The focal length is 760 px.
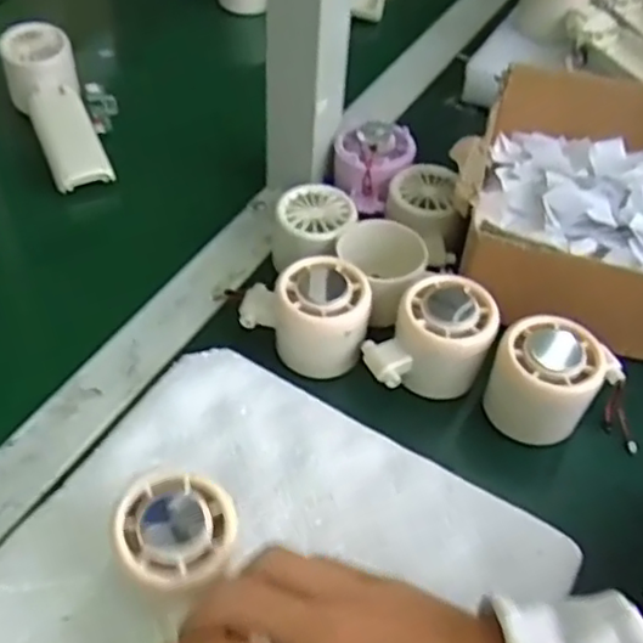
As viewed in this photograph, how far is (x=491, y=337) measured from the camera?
1.428 ft

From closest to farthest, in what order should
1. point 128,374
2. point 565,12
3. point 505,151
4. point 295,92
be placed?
point 128,374 → point 295,92 → point 505,151 → point 565,12

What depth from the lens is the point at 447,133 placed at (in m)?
0.669

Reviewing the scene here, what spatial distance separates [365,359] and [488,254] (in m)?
0.096

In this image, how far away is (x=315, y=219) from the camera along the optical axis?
0.500 m

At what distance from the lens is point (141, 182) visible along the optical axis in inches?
33.81

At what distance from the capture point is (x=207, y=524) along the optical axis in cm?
33.4

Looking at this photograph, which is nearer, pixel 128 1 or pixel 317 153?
pixel 317 153

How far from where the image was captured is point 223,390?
0.445 metres

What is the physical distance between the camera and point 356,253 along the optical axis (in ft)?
1.576

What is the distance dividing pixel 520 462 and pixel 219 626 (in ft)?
0.764

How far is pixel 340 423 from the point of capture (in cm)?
43.7

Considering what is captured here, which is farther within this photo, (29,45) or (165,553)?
(29,45)

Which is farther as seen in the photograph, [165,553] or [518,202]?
[518,202]

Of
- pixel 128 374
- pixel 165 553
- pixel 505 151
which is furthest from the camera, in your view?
pixel 505 151

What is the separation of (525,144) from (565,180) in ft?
0.240

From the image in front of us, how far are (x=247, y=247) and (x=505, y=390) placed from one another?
211 millimetres

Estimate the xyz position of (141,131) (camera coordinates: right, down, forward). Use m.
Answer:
(-0.201, -0.209, 0.846)

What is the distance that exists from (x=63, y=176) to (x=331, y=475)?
1.046ft

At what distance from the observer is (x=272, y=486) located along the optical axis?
409 mm

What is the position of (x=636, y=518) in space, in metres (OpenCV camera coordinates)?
(0.175, 0.111, 0.432)

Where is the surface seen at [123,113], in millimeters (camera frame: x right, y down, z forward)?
(-222, -230, 848)

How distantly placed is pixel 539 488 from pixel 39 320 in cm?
62.8
